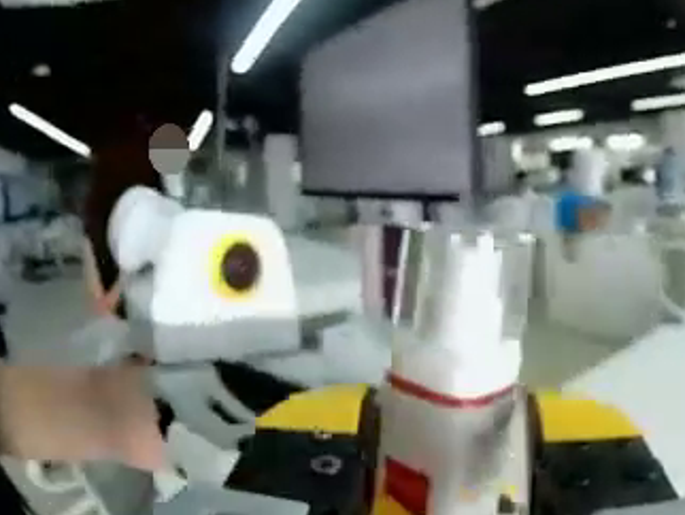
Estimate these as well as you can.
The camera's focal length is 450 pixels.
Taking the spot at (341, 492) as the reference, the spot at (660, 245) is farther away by 2.095 meters.
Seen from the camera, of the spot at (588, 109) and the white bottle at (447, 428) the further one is the spot at (588, 109).
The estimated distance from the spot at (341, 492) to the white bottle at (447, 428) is 0.040 meters.
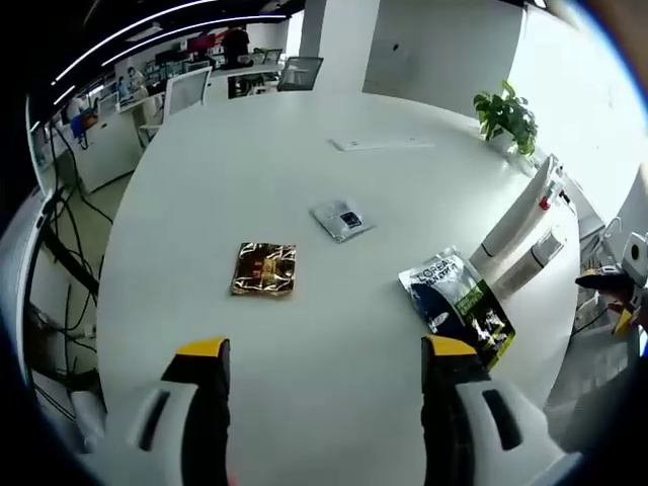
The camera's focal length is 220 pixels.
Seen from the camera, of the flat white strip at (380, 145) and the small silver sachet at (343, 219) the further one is the flat white strip.
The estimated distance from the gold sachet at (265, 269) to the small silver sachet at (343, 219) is 0.115 meters.
